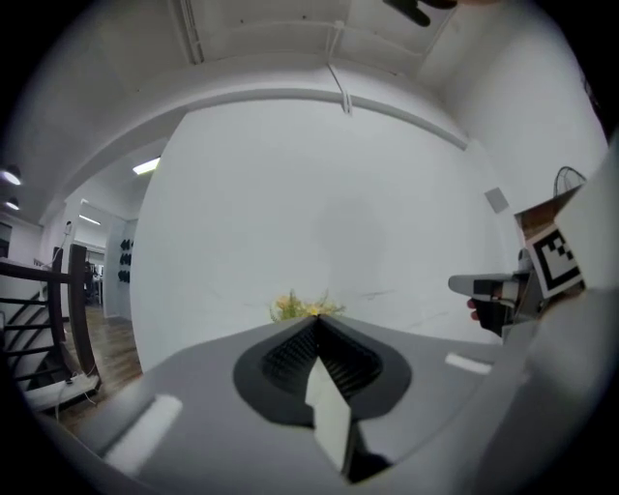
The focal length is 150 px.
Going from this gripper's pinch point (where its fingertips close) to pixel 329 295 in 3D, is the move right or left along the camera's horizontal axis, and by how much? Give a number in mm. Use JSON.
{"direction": "right", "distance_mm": 50}

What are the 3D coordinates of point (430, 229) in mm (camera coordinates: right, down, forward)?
(544, -78, 553)

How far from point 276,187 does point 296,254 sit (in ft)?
0.86

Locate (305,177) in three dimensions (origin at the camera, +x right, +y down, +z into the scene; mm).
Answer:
(-23, -267, 529)

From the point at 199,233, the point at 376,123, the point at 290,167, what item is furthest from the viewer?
the point at 376,123

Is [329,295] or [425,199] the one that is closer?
[329,295]

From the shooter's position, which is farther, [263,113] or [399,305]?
[263,113]

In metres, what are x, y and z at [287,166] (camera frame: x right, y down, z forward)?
(-0.092, -0.317, 0.532)

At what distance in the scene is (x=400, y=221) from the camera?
538mm

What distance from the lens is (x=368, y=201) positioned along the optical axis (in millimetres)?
538

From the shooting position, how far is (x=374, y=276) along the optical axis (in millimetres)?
477

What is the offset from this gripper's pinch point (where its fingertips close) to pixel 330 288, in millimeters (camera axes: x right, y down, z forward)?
(53, 80, 343)

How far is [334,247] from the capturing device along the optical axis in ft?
1.58

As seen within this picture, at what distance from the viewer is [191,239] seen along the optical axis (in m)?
0.43

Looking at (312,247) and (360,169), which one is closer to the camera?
(312,247)

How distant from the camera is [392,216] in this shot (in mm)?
538

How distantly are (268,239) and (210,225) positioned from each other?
221 mm

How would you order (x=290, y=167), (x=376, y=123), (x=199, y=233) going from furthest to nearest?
1. (x=376, y=123)
2. (x=290, y=167)
3. (x=199, y=233)

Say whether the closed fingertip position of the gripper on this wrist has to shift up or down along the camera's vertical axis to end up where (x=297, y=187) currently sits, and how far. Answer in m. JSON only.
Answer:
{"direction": "up", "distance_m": 0.275}

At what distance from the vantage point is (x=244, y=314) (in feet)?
1.34

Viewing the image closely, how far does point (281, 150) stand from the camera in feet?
1.80

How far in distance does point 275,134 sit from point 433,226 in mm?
848

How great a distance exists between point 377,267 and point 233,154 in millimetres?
737

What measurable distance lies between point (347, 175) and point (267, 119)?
516mm

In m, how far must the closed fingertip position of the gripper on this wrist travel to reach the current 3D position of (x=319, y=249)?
0.37

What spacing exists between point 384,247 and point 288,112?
82.9 cm

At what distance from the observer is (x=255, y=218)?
47.4cm
